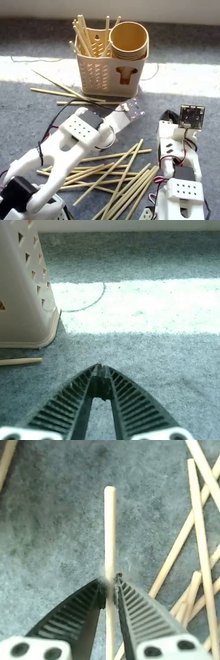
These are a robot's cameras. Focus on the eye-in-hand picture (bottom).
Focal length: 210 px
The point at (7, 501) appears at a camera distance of 15.5 cm.
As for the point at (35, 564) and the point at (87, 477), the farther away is the point at (35, 564).
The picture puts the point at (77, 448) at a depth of 13.7 cm.
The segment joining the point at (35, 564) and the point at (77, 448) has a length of 9.1 cm.
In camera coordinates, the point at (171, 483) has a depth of 13.4 cm.
